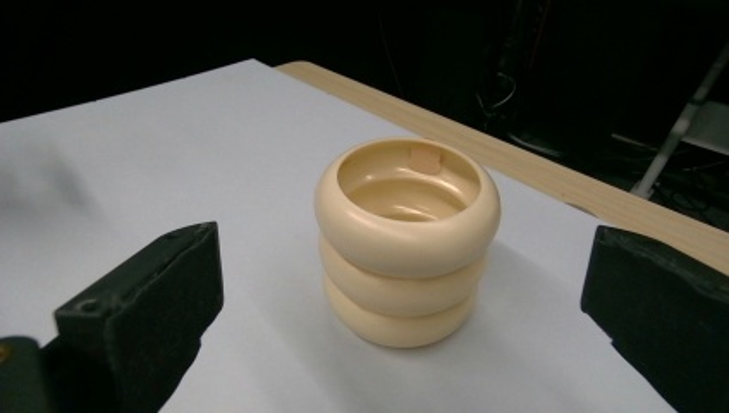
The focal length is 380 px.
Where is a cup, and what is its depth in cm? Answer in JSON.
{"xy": [406, 241], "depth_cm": 17.8}
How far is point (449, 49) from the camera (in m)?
1.319
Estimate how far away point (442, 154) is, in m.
0.236
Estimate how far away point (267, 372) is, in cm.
22.0
